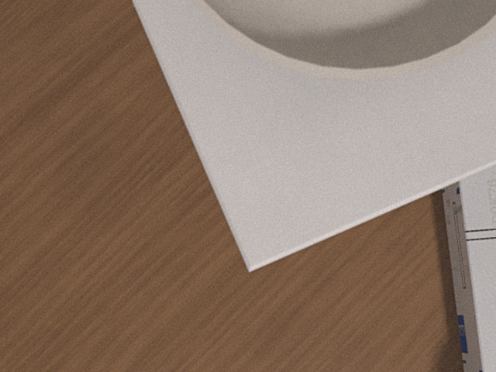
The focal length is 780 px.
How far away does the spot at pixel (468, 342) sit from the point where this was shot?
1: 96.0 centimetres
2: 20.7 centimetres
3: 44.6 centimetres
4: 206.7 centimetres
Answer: 3
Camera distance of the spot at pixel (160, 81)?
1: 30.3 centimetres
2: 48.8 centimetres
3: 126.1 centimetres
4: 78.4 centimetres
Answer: 2
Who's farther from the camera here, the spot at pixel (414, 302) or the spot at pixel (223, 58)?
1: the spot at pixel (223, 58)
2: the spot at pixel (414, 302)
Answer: 2
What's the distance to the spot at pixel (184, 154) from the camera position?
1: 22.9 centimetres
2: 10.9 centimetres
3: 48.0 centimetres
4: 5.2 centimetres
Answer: 3
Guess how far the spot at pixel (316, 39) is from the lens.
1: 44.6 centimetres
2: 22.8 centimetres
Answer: 2
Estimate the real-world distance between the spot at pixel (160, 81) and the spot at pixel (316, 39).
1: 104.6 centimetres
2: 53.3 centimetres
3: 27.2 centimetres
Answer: 3
